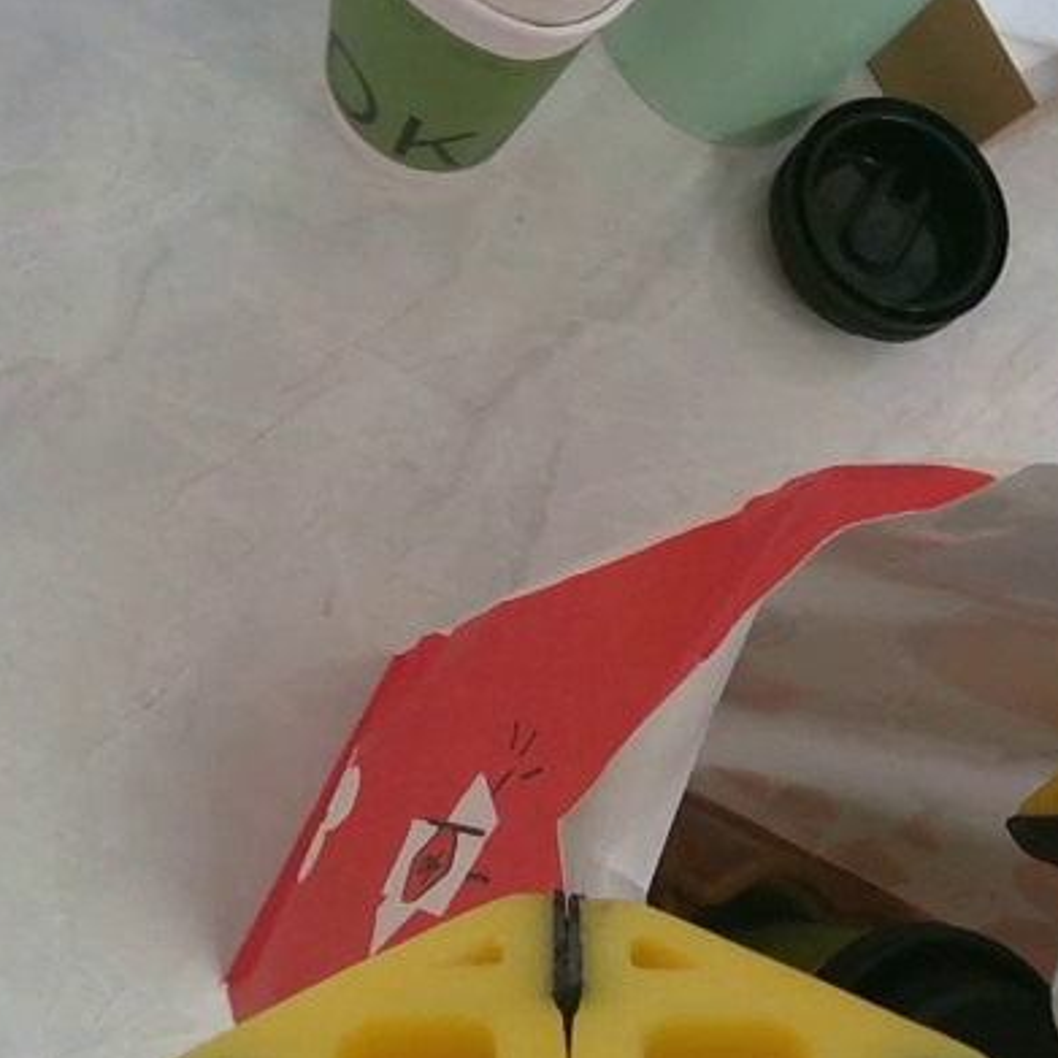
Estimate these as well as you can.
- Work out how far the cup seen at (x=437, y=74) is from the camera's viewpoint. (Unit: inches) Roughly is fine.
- 11 in.
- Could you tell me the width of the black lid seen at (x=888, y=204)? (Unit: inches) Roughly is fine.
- 3 in.
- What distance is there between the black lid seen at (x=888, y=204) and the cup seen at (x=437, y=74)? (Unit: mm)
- 198 mm.
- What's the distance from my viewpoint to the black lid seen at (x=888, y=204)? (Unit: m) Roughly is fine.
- 0.41 m.
